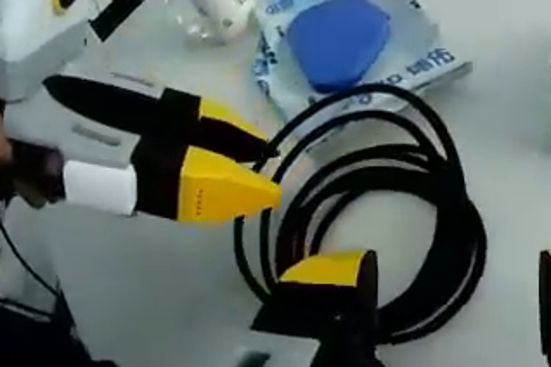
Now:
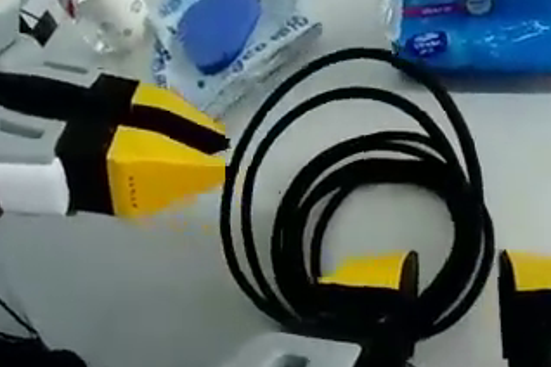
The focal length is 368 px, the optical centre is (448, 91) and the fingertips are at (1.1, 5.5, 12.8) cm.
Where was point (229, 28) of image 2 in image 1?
[351, 45]
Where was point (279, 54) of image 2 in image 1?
[419, 91]
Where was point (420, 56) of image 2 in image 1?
out of view
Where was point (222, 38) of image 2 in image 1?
[342, 55]
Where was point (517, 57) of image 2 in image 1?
out of view
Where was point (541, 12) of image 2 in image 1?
out of view
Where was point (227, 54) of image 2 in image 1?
[348, 75]
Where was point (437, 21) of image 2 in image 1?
out of view
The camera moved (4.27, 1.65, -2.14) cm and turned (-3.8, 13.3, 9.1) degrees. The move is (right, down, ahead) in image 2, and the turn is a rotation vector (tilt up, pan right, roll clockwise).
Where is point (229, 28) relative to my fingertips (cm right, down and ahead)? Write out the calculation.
Same point in image 1: (351, 45)
Lens distortion: too large to triangulate
Depth ≈ 24.5 cm
Right of the camera ≈ -17.0 cm
Down from the camera ≈ -4.9 cm
Offset = (right, down, depth) - fingertips = (-17.0, -4.9, 24.5) - (1.1, 5.5, 12.8) = (-18.1, -10.4, 11.7) cm
If I closed now, would that point be between the fingertips? no
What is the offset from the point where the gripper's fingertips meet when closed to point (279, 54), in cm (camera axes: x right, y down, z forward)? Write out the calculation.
Same point in image 1: (419, 91)
Lens distortion: too large to triangulate
Depth ≈ 21.5 cm
Right of the camera ≈ -10.7 cm
Down from the camera ≈ -2.3 cm
Offset = (right, down, depth) - fingertips = (-10.7, -2.3, 21.5) - (1.1, 5.5, 12.8) = (-11.8, -7.8, 8.7) cm
If I closed now, would that point be between the fingertips? no
